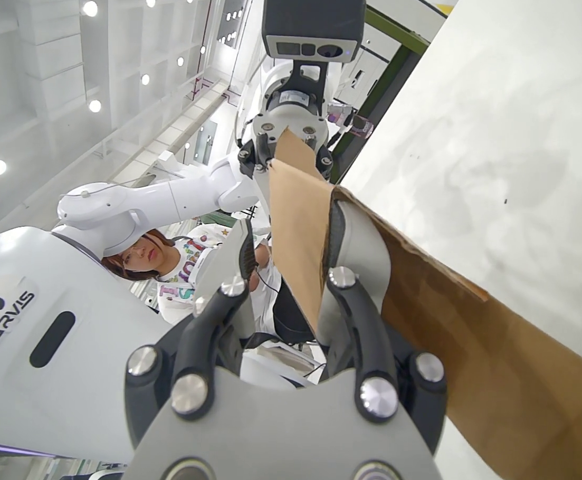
Tell me: point (452, 198) or point (167, 160), which is nearer the camera?
point (452, 198)
Tell me: point (225, 51) or point (214, 332), which is nearer the camera?
point (214, 332)
Tell me: point (221, 301) or point (125, 121), which is nearer the camera?
point (221, 301)
What's the distance from my viewpoint to point (239, 237), in centimeters? No need to be exact. Say it as you would aloud.
eleven centimetres
Q: distance between point (452, 198) and point (221, 301), in centimeters? No need to be exact. Say it as you would aloud.
thirty centimetres
Could you tell me how far apart point (125, 121) and point (239, 237) really are, in centimeters? No need to be exact. Say it as you would aloud.
five hundred ninety-two centimetres
